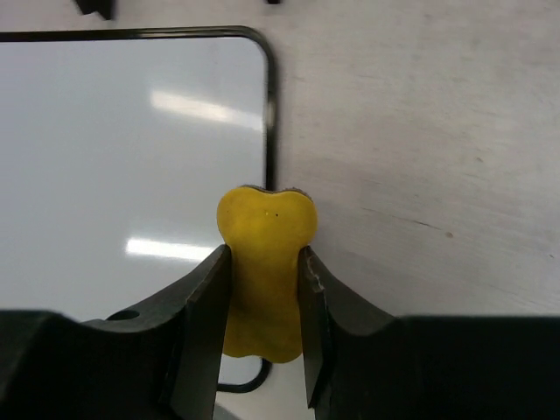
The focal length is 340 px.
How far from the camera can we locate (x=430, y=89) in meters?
0.154

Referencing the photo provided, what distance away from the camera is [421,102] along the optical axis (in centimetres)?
15.6

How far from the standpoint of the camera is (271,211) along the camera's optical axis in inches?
5.23

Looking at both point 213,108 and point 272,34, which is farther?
point 213,108

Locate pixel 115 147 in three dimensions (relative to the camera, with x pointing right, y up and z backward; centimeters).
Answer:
(-12.9, 5.3, -26.7)

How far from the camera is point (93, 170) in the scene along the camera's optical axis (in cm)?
28.4

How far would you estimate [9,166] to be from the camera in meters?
0.359

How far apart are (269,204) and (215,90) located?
11.7cm

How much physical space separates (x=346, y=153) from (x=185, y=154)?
0.112 m

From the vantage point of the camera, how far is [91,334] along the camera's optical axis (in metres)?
0.041

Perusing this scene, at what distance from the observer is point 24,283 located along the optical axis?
359mm

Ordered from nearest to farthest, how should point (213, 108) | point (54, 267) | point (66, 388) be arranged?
point (66, 388), point (213, 108), point (54, 267)

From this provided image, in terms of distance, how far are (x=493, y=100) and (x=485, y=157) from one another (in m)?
0.024

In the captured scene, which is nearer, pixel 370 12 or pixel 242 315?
pixel 242 315

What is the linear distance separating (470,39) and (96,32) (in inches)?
10.58

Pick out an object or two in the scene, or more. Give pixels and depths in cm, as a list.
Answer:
- whiteboard (131, 201): 26.2 cm

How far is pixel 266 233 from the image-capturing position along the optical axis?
134mm

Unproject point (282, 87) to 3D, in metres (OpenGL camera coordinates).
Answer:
(0.001, 0.071, -0.191)
